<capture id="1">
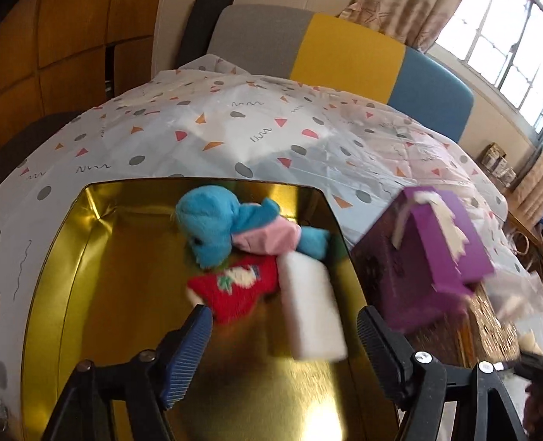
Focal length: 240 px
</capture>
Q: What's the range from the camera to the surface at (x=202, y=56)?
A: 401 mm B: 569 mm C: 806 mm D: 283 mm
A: C
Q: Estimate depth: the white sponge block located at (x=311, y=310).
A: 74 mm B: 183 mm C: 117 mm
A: B
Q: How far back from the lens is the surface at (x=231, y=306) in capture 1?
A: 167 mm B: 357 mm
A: A
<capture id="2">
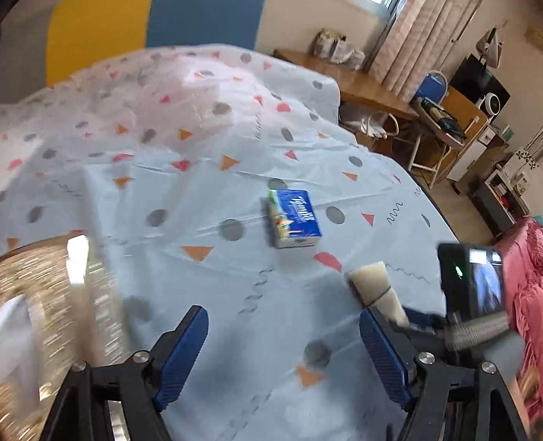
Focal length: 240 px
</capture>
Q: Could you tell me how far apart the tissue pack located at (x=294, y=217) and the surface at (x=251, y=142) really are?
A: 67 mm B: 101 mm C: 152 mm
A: C
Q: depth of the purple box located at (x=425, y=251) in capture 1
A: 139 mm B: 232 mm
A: A
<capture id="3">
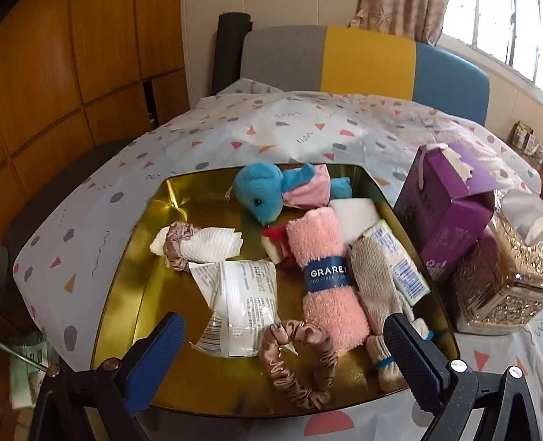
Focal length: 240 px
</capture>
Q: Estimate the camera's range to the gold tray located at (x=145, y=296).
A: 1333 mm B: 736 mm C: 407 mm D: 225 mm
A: D
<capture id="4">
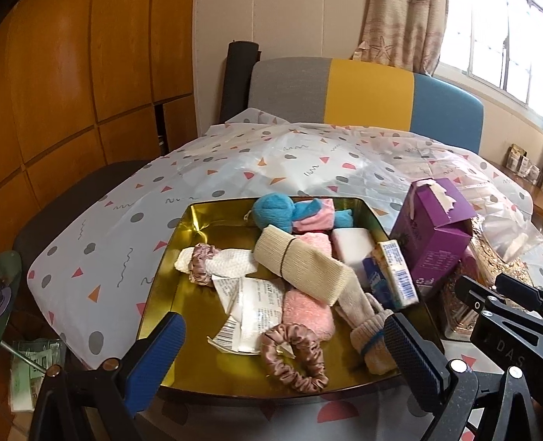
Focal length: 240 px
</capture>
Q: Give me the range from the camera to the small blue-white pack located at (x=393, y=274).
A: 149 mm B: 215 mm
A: B
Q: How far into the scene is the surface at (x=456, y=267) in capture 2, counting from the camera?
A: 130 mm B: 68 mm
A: A
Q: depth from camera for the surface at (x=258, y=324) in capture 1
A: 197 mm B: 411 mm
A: A
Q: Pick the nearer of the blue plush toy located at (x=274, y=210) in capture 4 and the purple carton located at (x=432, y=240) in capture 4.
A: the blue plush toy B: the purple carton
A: B
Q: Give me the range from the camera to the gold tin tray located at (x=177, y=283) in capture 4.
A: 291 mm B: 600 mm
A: A
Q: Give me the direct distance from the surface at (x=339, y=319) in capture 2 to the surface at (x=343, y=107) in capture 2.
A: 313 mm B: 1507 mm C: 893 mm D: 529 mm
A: C
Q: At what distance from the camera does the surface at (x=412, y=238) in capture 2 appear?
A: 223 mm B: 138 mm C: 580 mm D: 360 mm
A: D
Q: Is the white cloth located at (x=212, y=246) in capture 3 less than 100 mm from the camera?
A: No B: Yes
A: A
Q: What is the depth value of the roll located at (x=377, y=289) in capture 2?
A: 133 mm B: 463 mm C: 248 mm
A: C
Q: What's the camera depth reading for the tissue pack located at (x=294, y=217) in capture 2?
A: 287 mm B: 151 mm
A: A
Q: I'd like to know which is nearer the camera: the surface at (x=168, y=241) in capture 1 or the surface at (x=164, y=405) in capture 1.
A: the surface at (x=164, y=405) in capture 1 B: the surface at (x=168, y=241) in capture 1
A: A
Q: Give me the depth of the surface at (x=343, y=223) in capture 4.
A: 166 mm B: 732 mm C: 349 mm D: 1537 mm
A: C
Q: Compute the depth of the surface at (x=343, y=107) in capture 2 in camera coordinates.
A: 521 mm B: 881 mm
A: B
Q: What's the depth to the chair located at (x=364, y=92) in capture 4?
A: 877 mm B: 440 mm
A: A
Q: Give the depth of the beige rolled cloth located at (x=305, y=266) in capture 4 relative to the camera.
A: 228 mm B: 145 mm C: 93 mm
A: A
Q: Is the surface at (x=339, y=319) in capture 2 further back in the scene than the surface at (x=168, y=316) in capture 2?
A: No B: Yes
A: B
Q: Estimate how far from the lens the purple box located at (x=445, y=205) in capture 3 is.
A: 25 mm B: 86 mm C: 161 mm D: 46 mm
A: C
